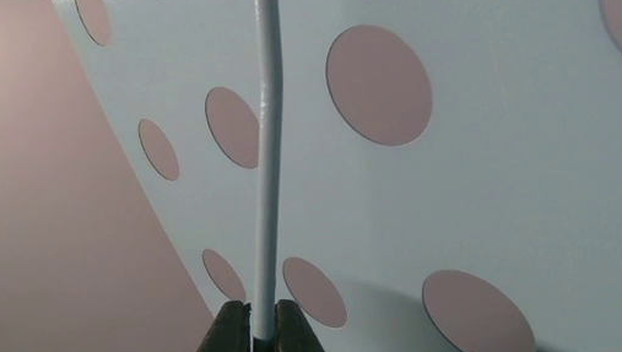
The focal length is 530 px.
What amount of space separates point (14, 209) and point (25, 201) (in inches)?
0.70

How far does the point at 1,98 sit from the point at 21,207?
0.146 metres

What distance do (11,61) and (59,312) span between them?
0.342 m

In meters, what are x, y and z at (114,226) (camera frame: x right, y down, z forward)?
(-0.265, 0.068, 0.692)

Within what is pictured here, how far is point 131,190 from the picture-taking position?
689mm

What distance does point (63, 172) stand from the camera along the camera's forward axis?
0.668 meters

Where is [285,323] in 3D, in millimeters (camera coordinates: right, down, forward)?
(-4, 23, 82)

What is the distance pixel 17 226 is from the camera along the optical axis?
2.194 ft

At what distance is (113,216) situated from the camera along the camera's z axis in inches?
27.15

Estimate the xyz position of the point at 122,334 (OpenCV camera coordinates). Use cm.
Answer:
(-26.3, 22.0, 71.9)

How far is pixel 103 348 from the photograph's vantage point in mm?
718

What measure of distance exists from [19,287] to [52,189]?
0.144 metres

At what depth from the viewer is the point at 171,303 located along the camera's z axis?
724 millimetres

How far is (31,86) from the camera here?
642mm

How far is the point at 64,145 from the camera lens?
26.07 inches

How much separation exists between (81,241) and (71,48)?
25.6cm

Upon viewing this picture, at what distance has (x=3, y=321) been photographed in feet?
2.260
